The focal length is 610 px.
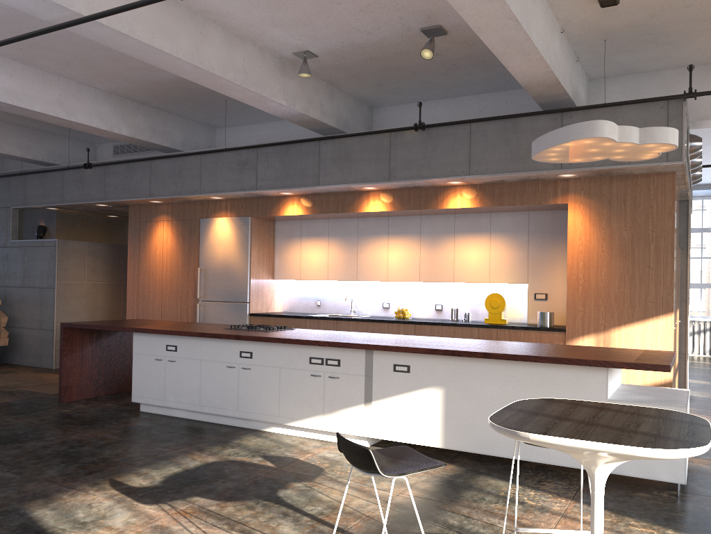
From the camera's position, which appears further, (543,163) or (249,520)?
(543,163)

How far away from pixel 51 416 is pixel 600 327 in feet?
19.8

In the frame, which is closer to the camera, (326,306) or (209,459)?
(209,459)

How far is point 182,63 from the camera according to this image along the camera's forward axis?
5.61 metres

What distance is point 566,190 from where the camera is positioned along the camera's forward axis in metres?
6.86

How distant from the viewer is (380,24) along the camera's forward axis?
587 centimetres

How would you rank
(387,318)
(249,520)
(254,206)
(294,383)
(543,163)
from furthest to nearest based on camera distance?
(254,206) > (387,318) > (543,163) > (294,383) > (249,520)

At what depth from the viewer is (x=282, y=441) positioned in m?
5.79

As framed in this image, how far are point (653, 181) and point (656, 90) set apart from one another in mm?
1263

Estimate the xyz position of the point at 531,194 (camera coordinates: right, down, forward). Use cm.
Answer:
(171, -98, 704)

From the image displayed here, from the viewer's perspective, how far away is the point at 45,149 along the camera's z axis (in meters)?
10.4

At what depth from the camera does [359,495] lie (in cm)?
434

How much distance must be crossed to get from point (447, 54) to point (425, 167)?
49.2 inches

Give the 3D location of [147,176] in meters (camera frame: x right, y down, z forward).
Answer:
(-3.51, -1.55, 9.21)

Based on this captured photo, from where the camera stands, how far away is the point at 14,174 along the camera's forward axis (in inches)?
416

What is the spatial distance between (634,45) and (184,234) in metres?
6.72

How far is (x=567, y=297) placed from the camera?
6.82 meters

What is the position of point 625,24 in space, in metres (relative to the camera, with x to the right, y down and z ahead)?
(2.29, -2.39, 5.76)

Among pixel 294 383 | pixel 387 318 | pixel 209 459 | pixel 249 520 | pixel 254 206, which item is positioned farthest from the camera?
pixel 254 206

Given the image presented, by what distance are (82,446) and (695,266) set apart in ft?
44.8

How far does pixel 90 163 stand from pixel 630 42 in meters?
7.93

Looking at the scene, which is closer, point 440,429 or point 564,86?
point 440,429

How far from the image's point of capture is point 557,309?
292 inches
